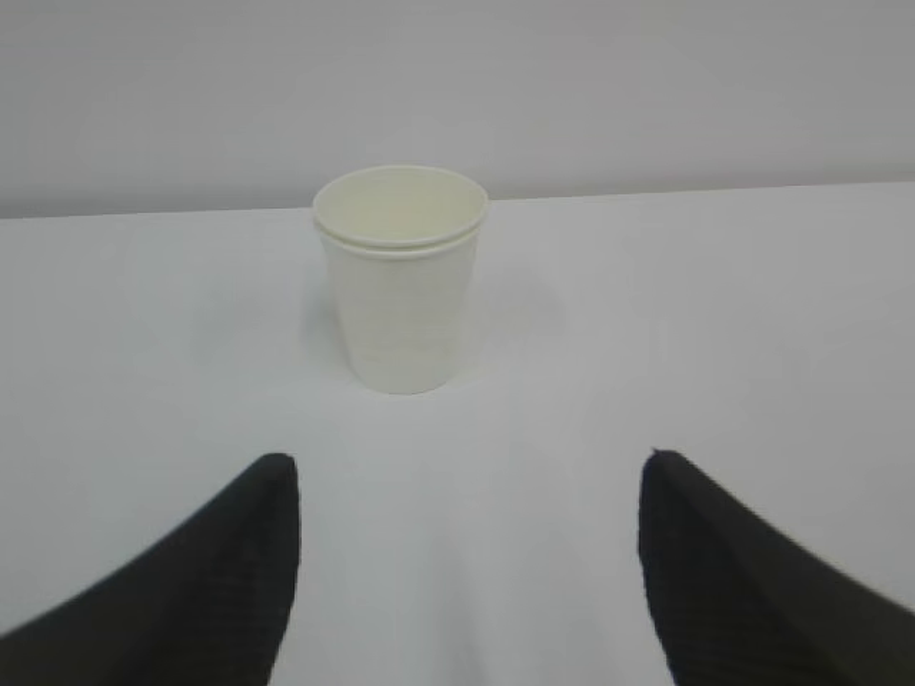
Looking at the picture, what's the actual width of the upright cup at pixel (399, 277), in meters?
0.060

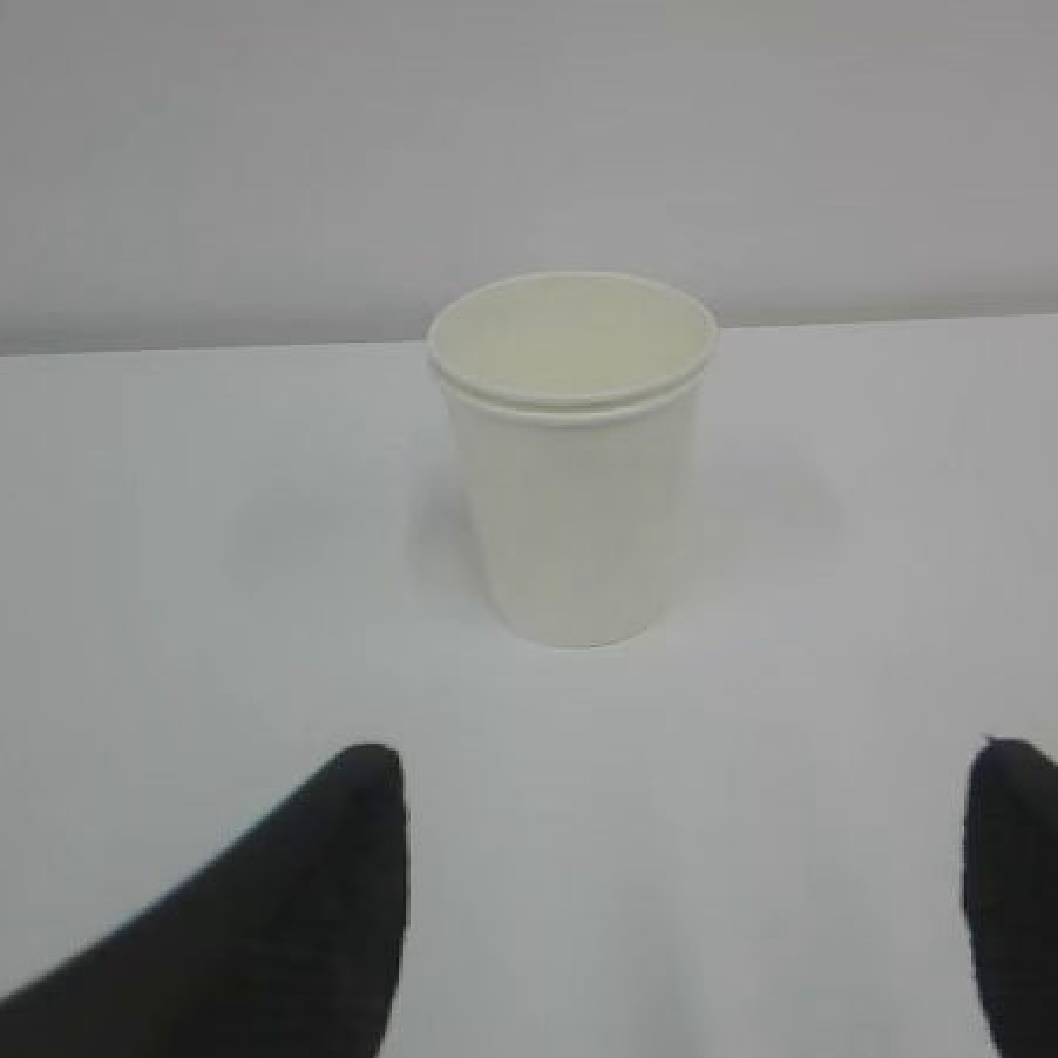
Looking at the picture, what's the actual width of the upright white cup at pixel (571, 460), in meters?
0.059

